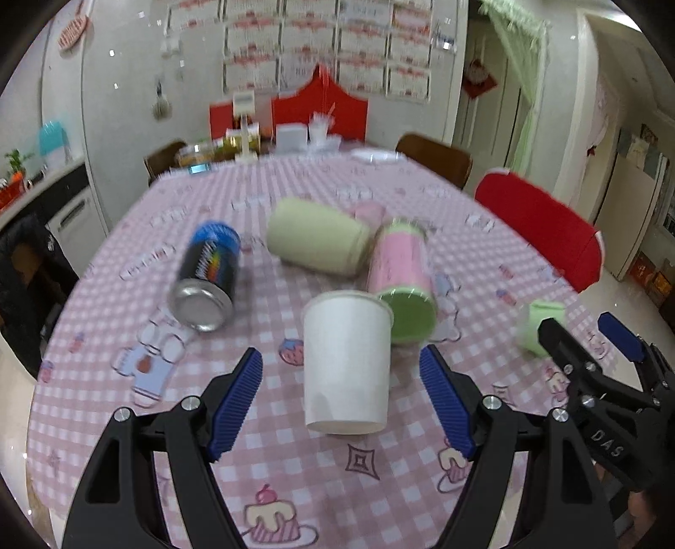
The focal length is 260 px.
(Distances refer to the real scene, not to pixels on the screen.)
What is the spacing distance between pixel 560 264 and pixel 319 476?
706 mm

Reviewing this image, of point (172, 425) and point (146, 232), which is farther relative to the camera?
point (146, 232)

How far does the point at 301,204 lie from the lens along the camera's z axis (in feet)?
0.938

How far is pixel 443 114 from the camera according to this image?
1.255m

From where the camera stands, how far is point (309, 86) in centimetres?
85.6

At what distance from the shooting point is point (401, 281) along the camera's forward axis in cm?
21.0

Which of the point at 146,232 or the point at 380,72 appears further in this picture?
the point at 380,72

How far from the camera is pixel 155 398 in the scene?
0.171 m

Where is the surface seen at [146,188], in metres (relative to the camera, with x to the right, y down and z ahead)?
(-1.041, -0.506, 1.050)

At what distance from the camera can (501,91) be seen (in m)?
1.430

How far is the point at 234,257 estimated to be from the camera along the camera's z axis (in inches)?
10.33

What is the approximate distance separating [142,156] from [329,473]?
1.503 meters

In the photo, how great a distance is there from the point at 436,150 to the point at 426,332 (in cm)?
90.7

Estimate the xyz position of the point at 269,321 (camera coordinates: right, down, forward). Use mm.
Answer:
(-71, 39, 255)

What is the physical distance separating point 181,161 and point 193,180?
8.83 inches

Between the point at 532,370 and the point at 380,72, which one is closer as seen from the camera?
the point at 532,370

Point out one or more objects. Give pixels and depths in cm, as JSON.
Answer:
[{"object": "green lid", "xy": [411, 316], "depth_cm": 21.2}, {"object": "white paper cup", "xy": [347, 363], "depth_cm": 15.8}, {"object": "pink checked tablecloth", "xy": [127, 380], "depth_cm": 17.6}]

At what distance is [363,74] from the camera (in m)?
1.019
